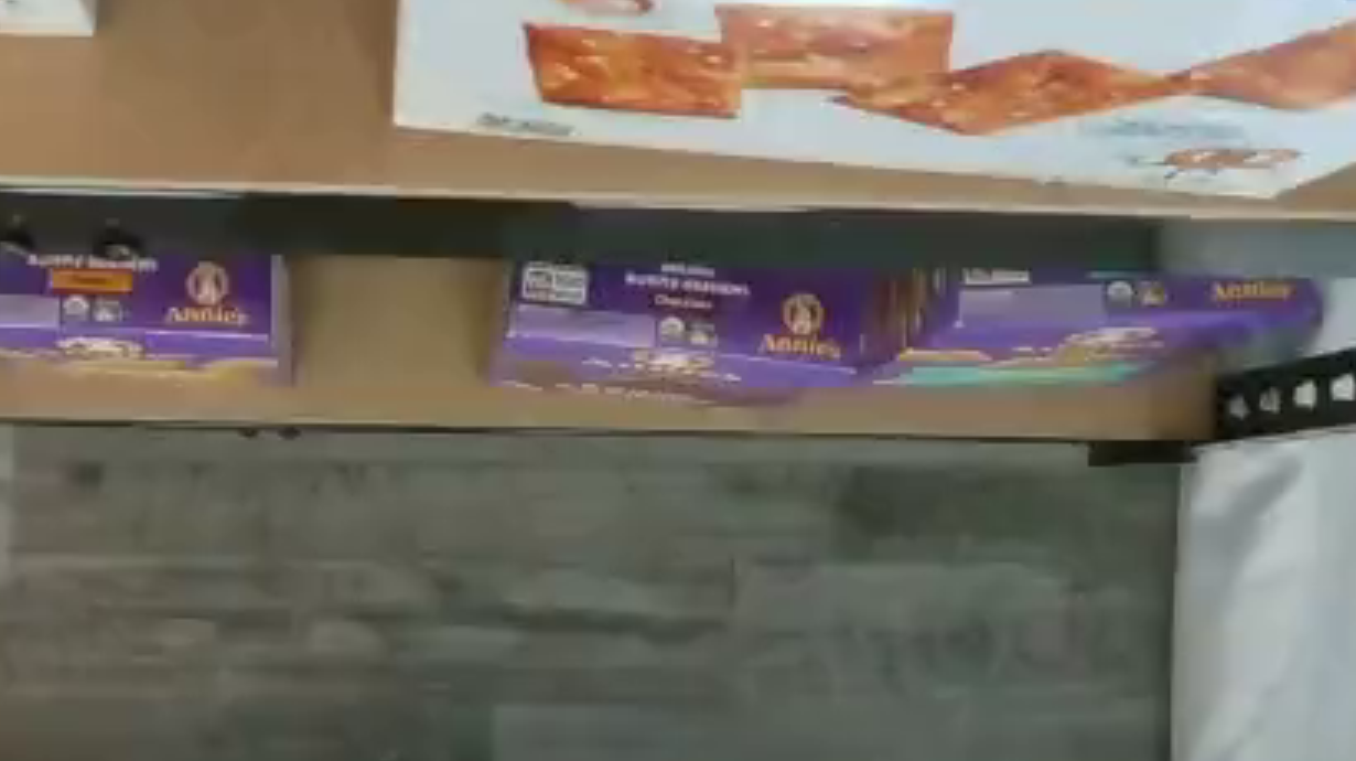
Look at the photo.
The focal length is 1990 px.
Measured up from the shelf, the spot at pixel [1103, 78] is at 0.059 m.
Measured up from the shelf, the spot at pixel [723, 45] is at 0.065 m.
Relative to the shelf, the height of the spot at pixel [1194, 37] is 0.078 m.
